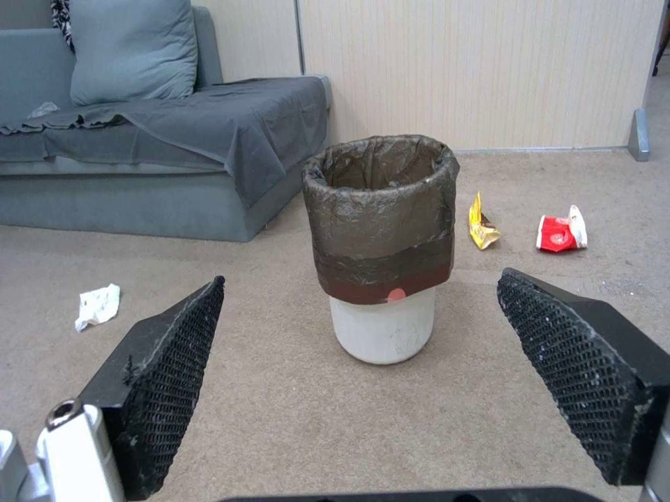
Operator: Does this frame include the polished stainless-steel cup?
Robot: No
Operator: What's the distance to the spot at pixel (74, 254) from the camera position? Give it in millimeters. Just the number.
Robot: 1097
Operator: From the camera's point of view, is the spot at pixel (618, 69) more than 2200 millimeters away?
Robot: No
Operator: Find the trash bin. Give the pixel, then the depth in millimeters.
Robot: (383, 243), 496 millimeters
